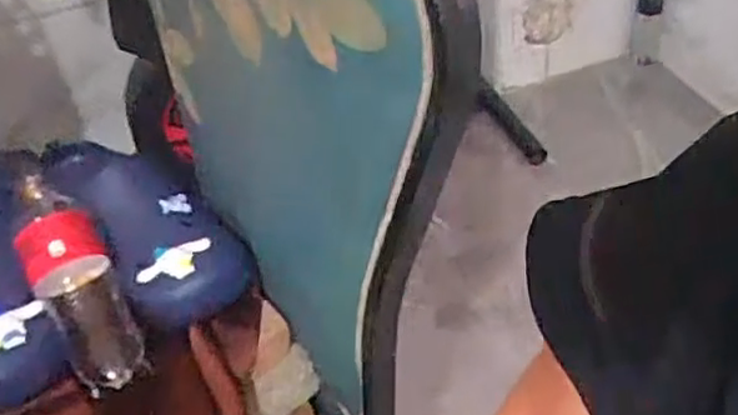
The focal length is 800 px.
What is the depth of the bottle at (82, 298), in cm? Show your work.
Edge pixels: (22, 175), (127, 384)
Actual size ≈ 19.3 cm
Size in pixels = sqrt((127 - 22)^2 + (384 - 175)^2) = 234 px
Distance from the camera = focal length * actual size / size in pixels = 800 * 19.3 / 234 = 66.0 cm
